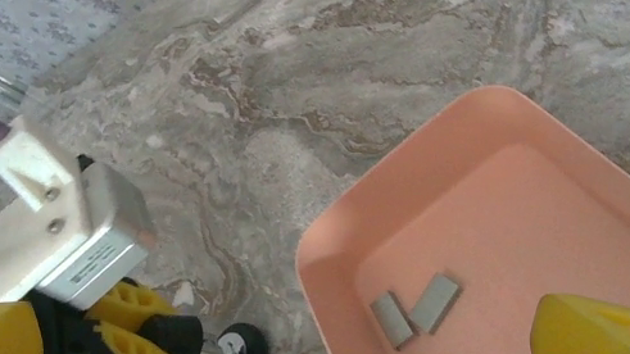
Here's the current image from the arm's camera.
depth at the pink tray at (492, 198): 24.1 centimeters
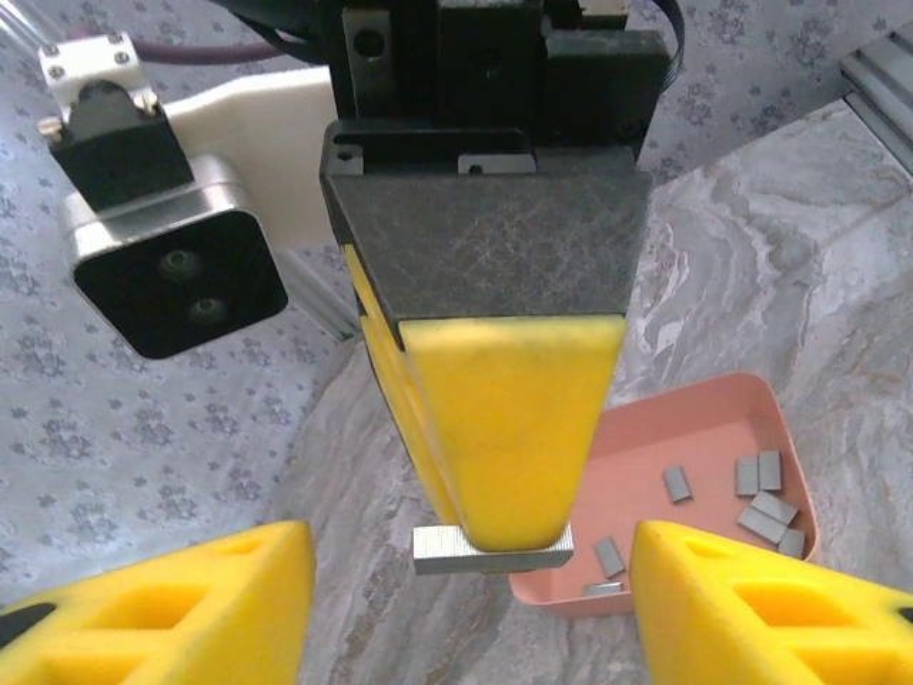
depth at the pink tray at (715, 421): 38.4 centimeters
